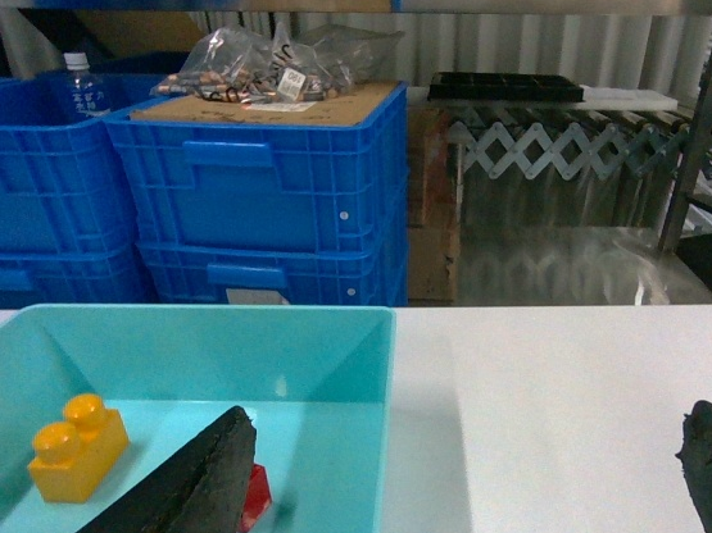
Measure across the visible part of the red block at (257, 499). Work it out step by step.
Real size ≈ 4.2 cm
Opposite edges: (251, 528), (265, 469)
Apparent size = √((265 - 251)² + (528 - 469)²) = 61 px
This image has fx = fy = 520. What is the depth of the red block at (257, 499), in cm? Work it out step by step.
Depth = focal length · real size / apparent size = 520 · 4.2 / 61 = 35.8 cm
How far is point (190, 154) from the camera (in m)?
0.593
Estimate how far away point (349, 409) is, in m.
0.469
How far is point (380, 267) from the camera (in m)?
0.744
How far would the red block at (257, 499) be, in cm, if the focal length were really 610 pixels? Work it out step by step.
Depth = focal length · real size / apparent size = 610 · 4.2 / 61 = 42.0 cm
